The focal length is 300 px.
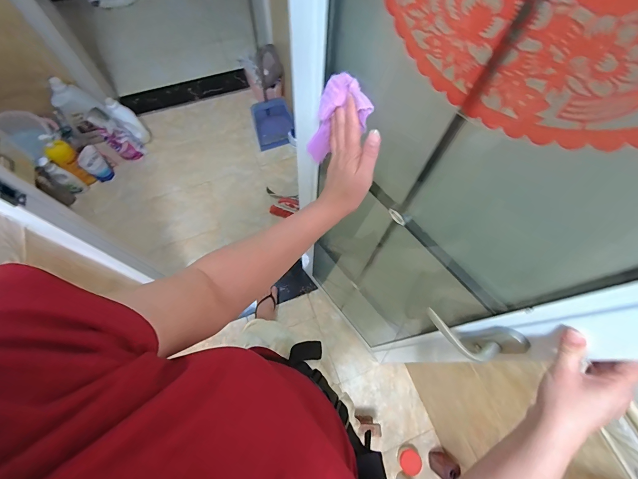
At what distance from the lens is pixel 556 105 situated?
21.9 cm

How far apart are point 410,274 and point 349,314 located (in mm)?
354

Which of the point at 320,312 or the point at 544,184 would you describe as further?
the point at 320,312

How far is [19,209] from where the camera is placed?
53.9 cm

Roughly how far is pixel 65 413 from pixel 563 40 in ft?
1.17

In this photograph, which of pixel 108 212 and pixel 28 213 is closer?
pixel 28 213

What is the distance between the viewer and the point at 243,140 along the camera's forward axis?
65.23 inches

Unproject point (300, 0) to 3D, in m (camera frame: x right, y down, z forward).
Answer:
(-0.024, -0.302, 0.375)

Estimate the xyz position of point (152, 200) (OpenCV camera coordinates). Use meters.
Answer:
(-0.843, -0.195, 1.496)

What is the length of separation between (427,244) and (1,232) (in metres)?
0.74

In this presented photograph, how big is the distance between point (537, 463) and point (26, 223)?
0.85 meters

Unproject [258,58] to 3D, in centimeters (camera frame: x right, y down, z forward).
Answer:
(-33.7, -99.2, 163.0)

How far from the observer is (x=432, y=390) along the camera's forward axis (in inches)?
45.91

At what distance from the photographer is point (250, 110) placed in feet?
5.59

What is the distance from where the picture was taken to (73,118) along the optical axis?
142.3 centimetres

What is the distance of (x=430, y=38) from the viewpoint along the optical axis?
26.2 cm

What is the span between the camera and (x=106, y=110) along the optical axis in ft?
4.82

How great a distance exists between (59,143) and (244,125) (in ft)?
2.78

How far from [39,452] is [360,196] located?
35.7 cm

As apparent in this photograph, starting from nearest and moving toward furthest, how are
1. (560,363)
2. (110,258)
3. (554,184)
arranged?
(560,363), (554,184), (110,258)

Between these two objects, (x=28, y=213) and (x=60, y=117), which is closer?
(x=28, y=213)

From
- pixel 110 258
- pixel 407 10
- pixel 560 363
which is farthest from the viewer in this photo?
pixel 110 258

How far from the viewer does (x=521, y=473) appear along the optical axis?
294mm
